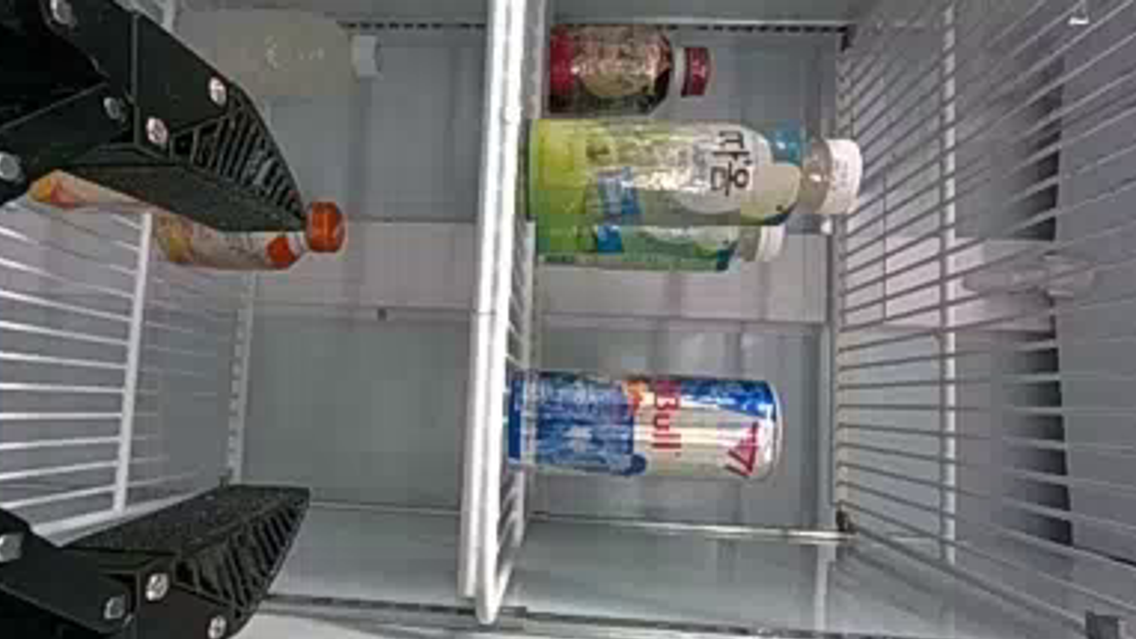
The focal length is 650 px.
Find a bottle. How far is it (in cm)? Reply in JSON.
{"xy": [617, 170], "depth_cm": 33.4}
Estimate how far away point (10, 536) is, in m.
0.089
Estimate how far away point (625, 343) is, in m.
0.621
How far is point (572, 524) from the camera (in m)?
0.586
